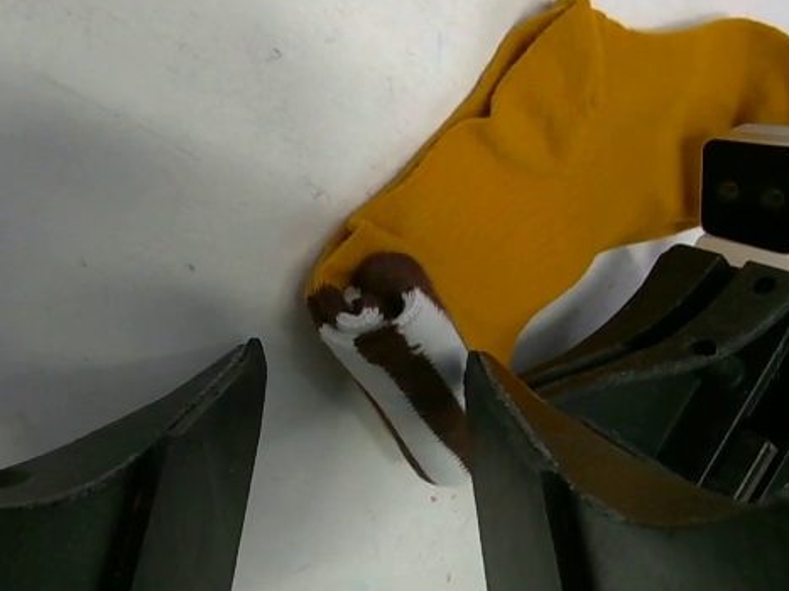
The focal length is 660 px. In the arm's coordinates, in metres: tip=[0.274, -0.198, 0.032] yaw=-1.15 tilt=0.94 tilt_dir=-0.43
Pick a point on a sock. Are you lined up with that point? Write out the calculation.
Sock: pixel (566, 161)
Spot straight below the gripper: (352, 358)
Error right in the picture ≈ 0.095 m
Error up in the picture ≈ 0.036 m
Picture right, in the arm's axes = (cos(yaw), sin(yaw)) = (cos(-1.15), sin(-1.15)) = (0.408, -0.913)
Picture up, in the arm's axes = (-sin(yaw), cos(yaw)) = (0.913, 0.408)
Move = error right × picture right + error up × picture up = 0.095 × (0.408, -0.913) + 0.036 × (0.913, 0.408) = (0.072, -0.072) m
New position = tip + move = (0.274, -0.198) + (0.072, -0.072) = (0.346, -0.270) m
Distance to move = √(0.072² + (-0.072)²) = 0.102 m
Lined up (within 0.02 m)? 0.102 ≥ 0.02, so no
